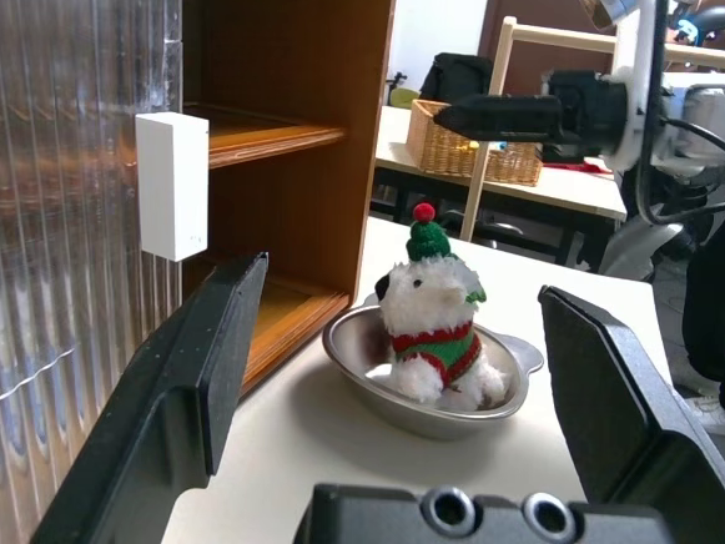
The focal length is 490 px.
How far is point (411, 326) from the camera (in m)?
0.335
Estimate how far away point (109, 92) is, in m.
0.187
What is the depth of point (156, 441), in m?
0.066
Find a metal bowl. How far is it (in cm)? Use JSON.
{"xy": [356, 337], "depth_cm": 39.9}
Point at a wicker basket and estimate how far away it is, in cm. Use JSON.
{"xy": [442, 151], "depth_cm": 113.9}
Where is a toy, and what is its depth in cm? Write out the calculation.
Position in the image: (431, 295)
Edge pixels: (384, 322), (484, 297)
Size in the image = sqrt((484 - 384)^2 + (322 - 297)^2) = 103 px
Actual size ≈ 7.1 cm
Distance = focal length * actual size / size in the image = 490 * 7.1 / 103 = 33.8 cm
